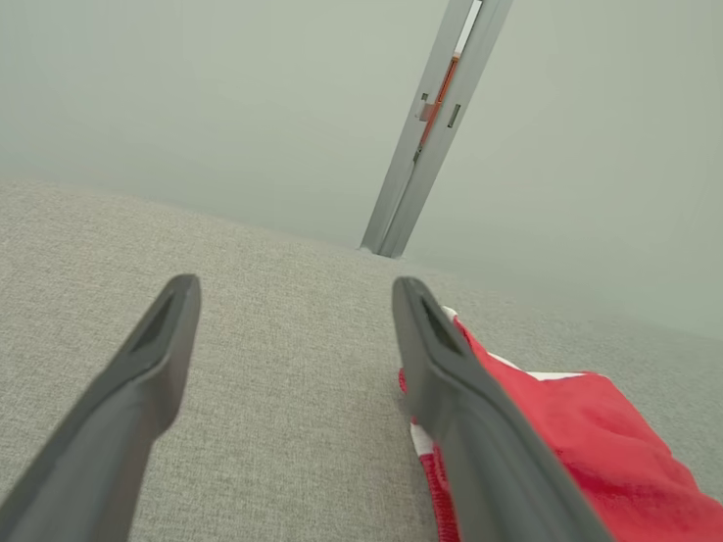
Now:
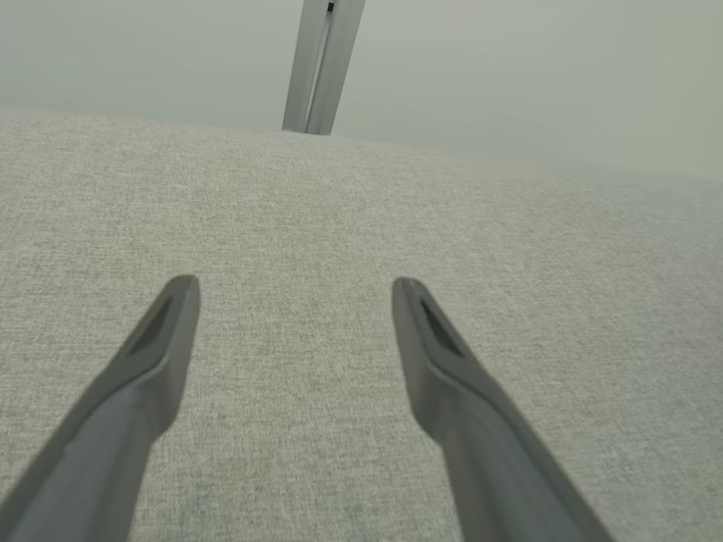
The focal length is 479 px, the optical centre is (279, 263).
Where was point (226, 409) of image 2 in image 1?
[330, 439]
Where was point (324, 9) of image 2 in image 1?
[410, 159]
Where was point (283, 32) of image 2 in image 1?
[373, 172]
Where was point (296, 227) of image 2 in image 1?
[379, 330]
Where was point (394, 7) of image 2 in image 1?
[468, 164]
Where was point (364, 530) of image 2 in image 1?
[414, 531]
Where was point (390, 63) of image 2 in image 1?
[460, 206]
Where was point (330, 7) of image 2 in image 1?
[415, 157]
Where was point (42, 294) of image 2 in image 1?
[214, 345]
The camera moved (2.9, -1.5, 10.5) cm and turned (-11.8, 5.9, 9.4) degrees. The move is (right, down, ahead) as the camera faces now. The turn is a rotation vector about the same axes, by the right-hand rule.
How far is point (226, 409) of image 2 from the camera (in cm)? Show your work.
In image 1: (330, 439)
Lens distortion: small
Without the rotation = (330, 439) rotated by (11.8, -5.9, -9.4) degrees = (298, 327)
Disparity in y = 327 − 409 = -82 px
Pixels from centre = 327 − 263 = 64 px
Depth = (focal length × move down − pixels from centre × move ahead) ÷ disparity = (479 × (-1.5) − 64 × 10.5) ÷ (-82) = (-718.5 − 672) ÷ (-82) = -1390.5 ÷ (-82) = 17.0 cm
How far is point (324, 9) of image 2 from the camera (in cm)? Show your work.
In image 1: (410, 159)
Lens distortion: small
Without the rotation = (410, 159) rotated by (11.8, -5.9, -9.4) degrees = (338, 36)
Disparity in y = 36 − 9 = 27 px
Pixels from centre = 36 − 263 = -227 px
Depth = (focal length × move down − pixels from centre × move ahead) ÷ disparity = (479 × (-1.5) − (-227) × 10.5) ÷ 27 = (-718.5 − (-2383.5)) ÷ 27 = 1665 ÷ 27 = 61.7 cm
